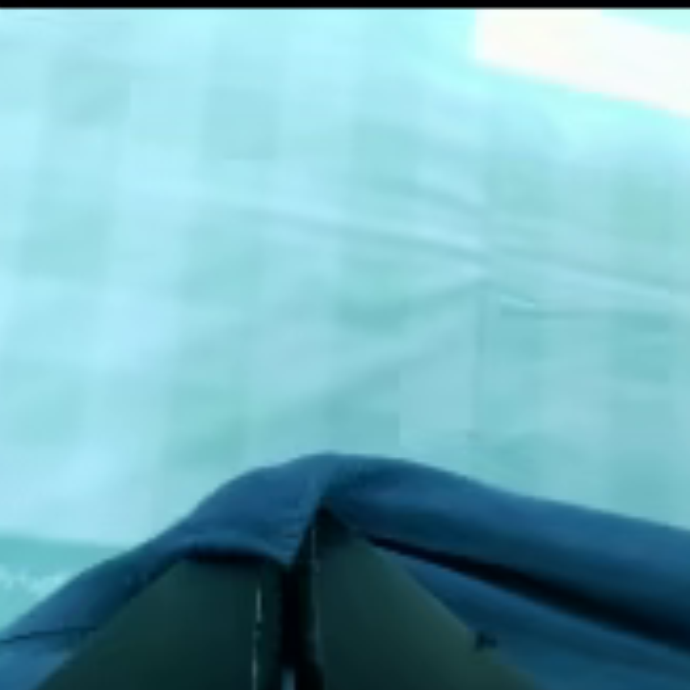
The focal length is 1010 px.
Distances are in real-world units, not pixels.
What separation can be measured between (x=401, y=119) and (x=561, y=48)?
0.366 feet

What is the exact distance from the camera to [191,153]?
0.506 m

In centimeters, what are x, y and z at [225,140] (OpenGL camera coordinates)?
(-6.1, 10.3, -51.2)

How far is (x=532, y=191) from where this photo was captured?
0.557 meters

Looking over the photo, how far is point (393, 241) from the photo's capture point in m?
0.526

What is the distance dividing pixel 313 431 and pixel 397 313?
7.7 centimetres

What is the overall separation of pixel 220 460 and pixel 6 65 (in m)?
0.219

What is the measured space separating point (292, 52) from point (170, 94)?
7.1 cm

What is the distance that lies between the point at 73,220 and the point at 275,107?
0.400ft

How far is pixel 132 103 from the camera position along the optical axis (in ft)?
1.651

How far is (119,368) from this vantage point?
46.9 cm

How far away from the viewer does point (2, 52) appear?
48.9 cm

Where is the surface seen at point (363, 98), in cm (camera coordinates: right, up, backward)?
(1.0, 13.1, -54.2)

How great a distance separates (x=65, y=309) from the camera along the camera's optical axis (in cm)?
46.8

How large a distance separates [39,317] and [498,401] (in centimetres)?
23.1

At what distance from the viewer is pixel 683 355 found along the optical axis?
561 mm

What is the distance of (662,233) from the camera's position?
57.5cm

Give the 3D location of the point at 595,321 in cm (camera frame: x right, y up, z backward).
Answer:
(13.4, 1.2, -55.0)
